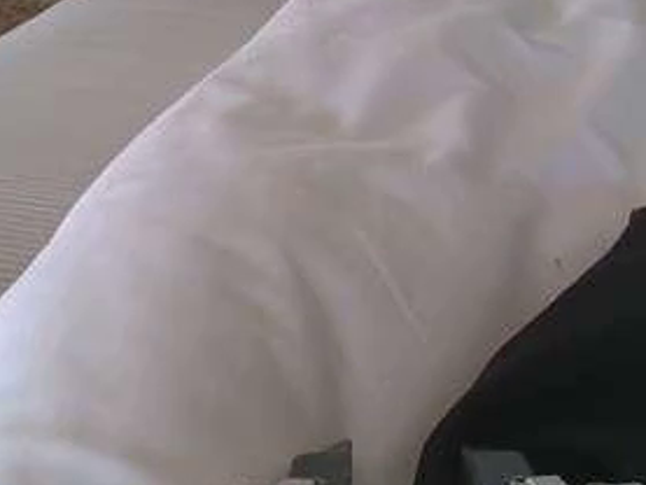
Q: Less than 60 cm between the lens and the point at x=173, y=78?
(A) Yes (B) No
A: (B) No
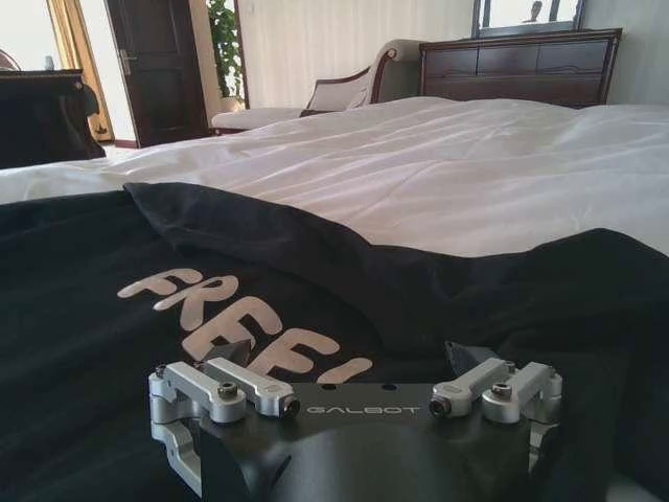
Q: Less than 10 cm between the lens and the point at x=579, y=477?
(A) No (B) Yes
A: (A) No
